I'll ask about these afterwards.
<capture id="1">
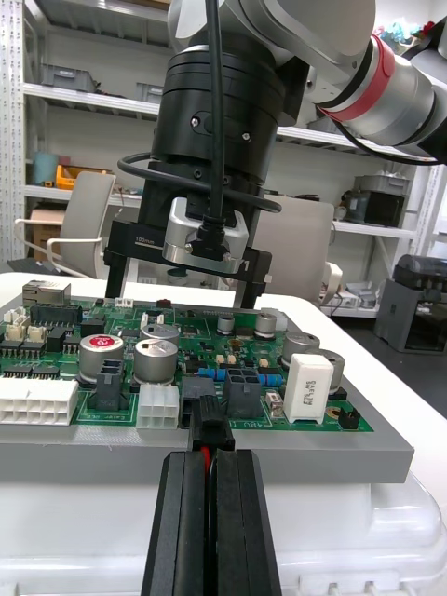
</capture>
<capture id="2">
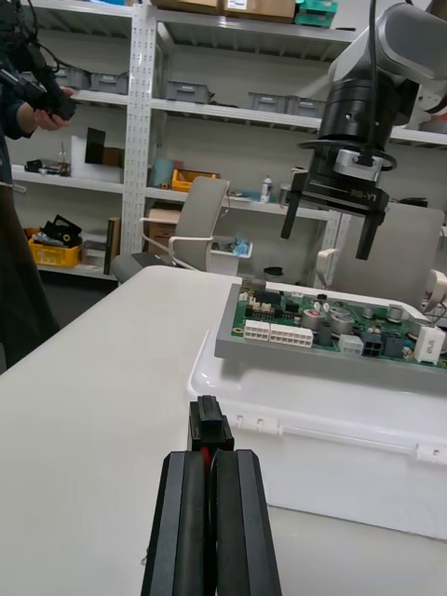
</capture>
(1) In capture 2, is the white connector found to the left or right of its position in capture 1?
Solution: right
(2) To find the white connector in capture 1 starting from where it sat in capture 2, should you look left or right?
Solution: left
